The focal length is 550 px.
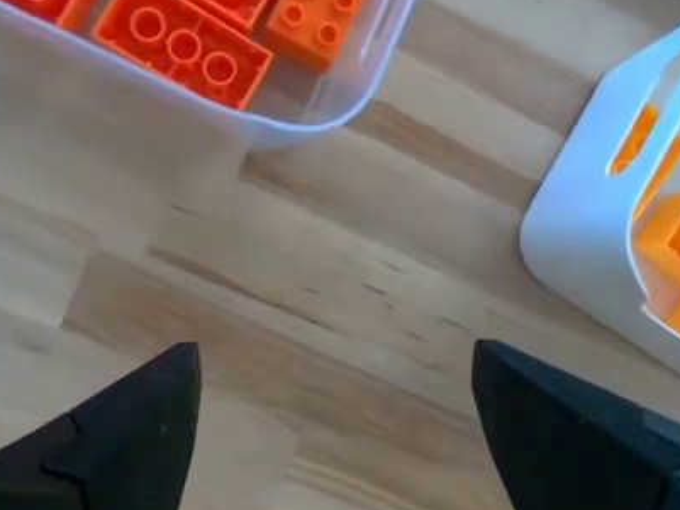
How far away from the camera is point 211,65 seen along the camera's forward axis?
0.224 meters

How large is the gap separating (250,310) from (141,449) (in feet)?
0.584

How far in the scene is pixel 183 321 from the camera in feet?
0.795

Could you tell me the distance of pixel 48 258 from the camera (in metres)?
0.229

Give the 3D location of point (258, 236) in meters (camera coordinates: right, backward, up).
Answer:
(-0.038, -0.252, 0.008)

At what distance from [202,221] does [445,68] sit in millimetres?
139

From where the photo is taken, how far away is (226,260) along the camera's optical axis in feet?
0.813

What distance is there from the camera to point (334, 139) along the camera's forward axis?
0.859 feet

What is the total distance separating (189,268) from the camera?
244mm

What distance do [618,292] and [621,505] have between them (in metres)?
0.177

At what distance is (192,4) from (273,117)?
5.9cm

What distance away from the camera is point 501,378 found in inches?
3.76

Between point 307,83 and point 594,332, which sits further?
point 594,332

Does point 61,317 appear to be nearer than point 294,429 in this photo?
Yes

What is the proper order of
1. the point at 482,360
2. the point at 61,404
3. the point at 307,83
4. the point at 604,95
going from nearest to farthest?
the point at 482,360 → the point at 61,404 → the point at 307,83 → the point at 604,95

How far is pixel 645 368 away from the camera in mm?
299

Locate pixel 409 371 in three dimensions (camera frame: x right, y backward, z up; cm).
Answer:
(3.3, -26.8, -5.7)

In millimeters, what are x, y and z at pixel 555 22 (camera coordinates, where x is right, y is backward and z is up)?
(108, -290, 117)

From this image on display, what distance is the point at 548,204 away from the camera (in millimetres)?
264

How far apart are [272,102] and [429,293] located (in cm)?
11.8

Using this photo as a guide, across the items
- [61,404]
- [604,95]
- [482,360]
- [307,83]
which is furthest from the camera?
[604,95]

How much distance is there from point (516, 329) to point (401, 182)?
94 mm
